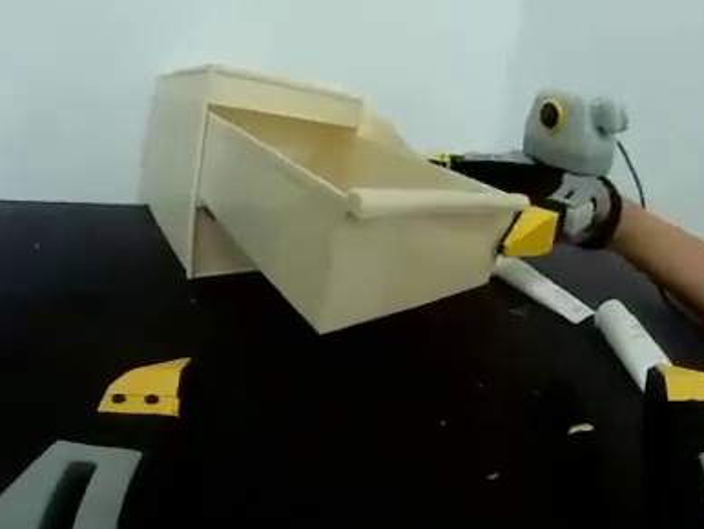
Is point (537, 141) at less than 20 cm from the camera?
no
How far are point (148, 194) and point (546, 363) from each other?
41.7 cm
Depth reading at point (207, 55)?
37.9 cm
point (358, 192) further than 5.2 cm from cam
yes
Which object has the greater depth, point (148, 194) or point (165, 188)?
point (148, 194)
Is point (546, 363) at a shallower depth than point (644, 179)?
yes
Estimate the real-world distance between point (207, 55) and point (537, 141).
37.0 cm
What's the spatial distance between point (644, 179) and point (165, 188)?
78.2 cm
